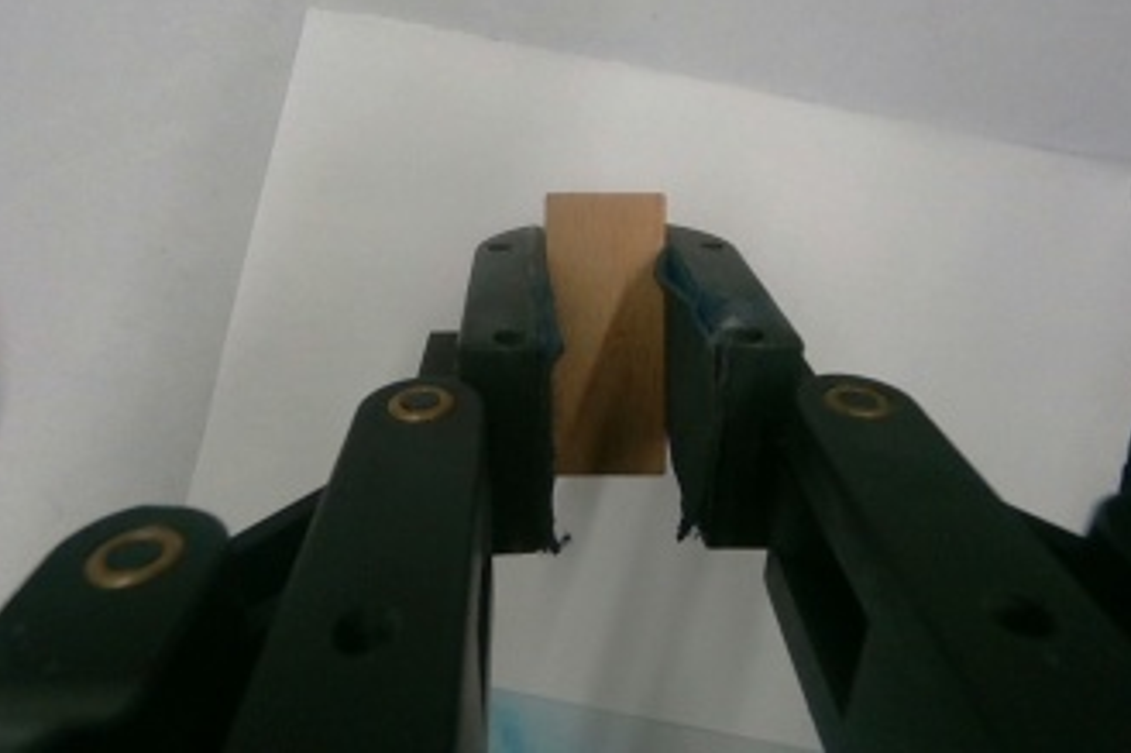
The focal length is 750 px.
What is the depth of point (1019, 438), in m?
0.128
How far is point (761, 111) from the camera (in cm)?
13.5
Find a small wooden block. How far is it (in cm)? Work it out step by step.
Position in the image: (603, 228)
Edges: (606, 194), (606, 472)
Apparent size = 472 - 194 = 278 px
Physical size ≈ 3.9 cm
Distance from the camera = focal length * physical size / apparent size = 750 * 3.9 / 278 = 10.5 cm
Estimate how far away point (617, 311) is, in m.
0.102
